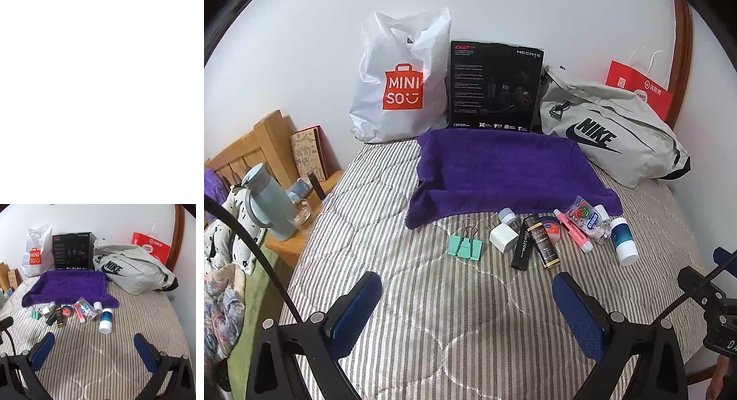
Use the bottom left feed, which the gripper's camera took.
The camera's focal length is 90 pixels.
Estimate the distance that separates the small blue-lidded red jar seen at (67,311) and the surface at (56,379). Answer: Straight line: 22 cm.
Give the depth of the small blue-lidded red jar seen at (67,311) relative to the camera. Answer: Estimated at 29 cm.
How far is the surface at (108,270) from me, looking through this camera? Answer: 43 cm from the camera.
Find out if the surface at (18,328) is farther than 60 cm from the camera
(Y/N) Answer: N.
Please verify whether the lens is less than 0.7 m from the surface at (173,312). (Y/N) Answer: Y.
